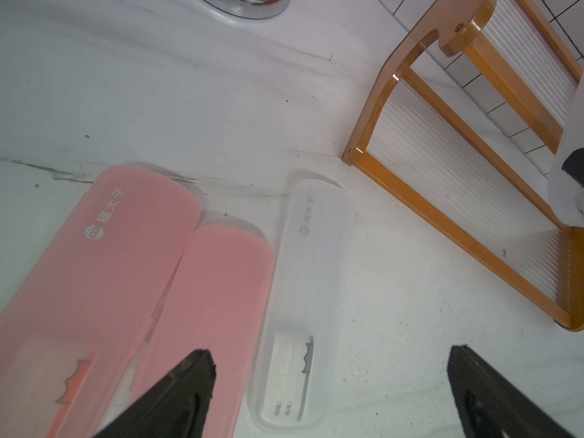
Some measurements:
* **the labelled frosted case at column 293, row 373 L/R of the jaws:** Left.
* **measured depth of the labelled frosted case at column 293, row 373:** 9 inches.
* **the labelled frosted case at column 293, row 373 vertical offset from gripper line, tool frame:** 5 inches down.
